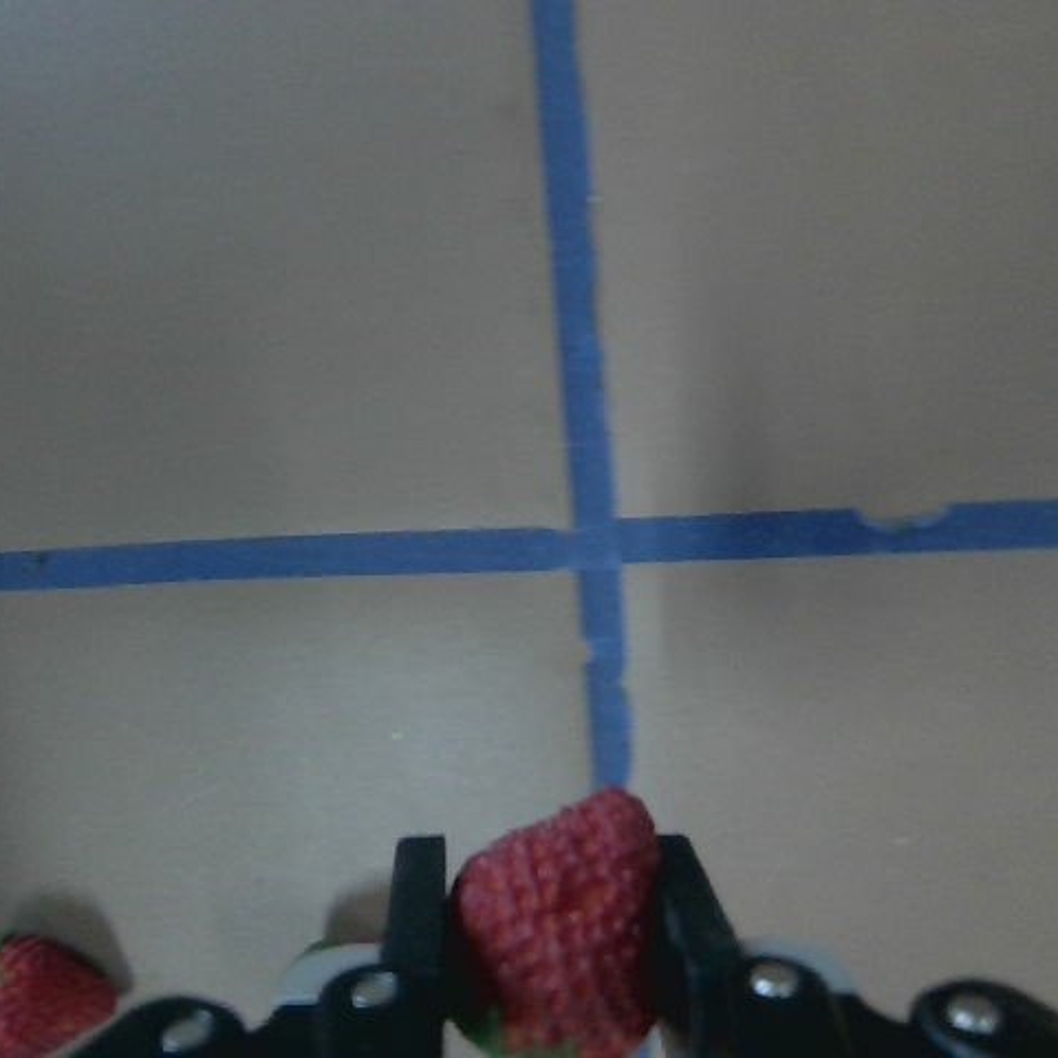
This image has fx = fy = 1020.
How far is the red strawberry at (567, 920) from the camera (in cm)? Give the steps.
Actual size ≈ 2.5 cm
Edges: (456, 918), (648, 923)
Size in the image = √((648 − 456)² + (923 − 918)²) = 192 px
Depth = focal length × actual size / size in the image = 1020 × 2.5 / 192 = 13.3 cm
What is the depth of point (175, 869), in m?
0.259
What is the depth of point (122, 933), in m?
0.266
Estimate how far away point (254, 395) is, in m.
0.232
